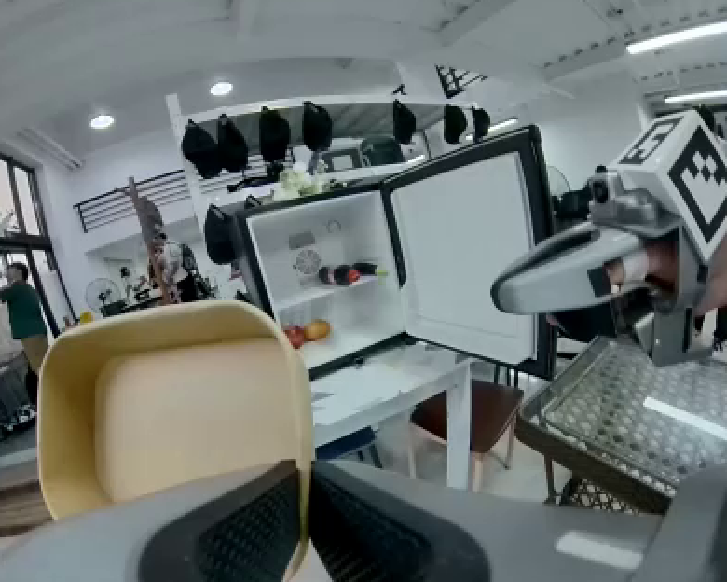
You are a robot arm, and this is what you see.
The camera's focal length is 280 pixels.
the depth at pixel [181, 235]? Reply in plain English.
The z-distance from the camera to pixel [181, 235] is 4842 millimetres.

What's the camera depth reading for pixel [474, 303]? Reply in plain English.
The z-distance from the camera to pixel [474, 303] is 647 millimetres.

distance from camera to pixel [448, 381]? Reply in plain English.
Relative to the camera, pixel [448, 381] sits at a depth of 730 millimetres.

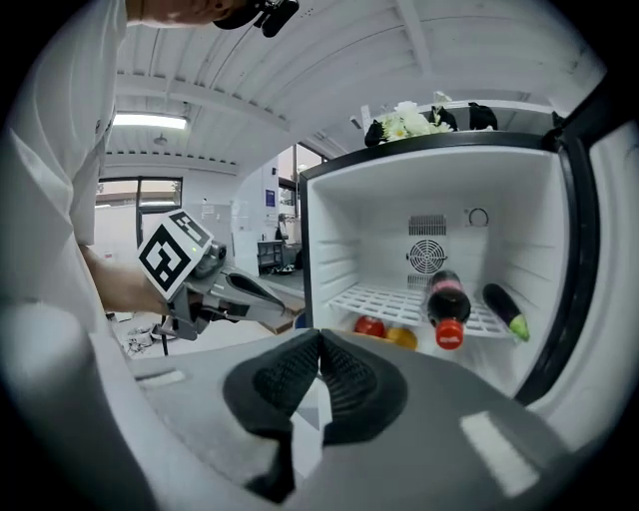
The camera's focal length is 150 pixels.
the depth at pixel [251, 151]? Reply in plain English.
The z-distance from the camera to pixel [251, 151] is 2420 millimetres.

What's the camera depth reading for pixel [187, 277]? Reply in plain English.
The z-distance from the camera to pixel [187, 277] is 128 millimetres.

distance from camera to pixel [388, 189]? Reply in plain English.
Relative to the camera, pixel [388, 189] sits at a depth of 268 millimetres.

